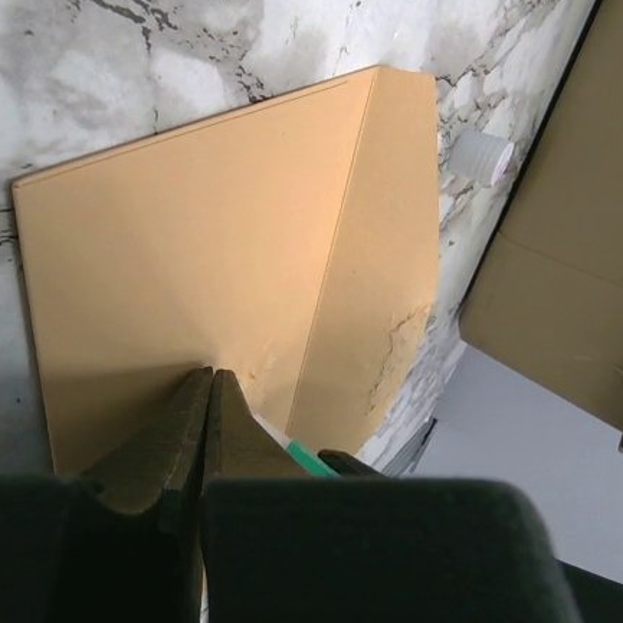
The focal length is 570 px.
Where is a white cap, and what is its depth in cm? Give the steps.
Position in the image: (479, 156)
Edge pixels: (472, 178), (488, 134)
Apparent size = √((488 − 472)² + (178 − 134)²) = 47 px
Actual size ≈ 2.0 cm
Depth = focal length × actual size / apparent size = 570 × 2.0 / 47 = 24.3 cm
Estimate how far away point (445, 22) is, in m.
0.173
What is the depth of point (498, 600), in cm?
2.9
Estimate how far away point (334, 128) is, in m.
0.146
